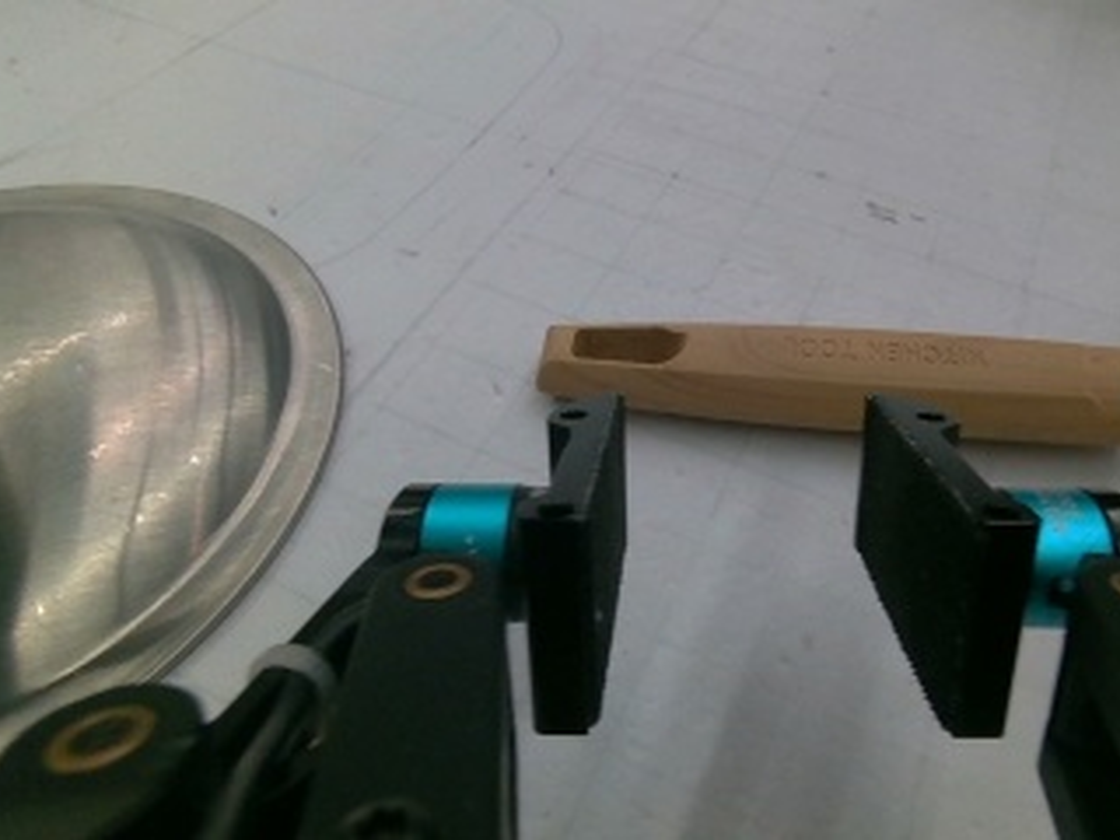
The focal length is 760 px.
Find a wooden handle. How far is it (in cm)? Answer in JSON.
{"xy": [1030, 393], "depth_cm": 14.5}
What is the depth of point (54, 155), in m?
0.195
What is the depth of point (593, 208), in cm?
19.4
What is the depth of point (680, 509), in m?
0.140
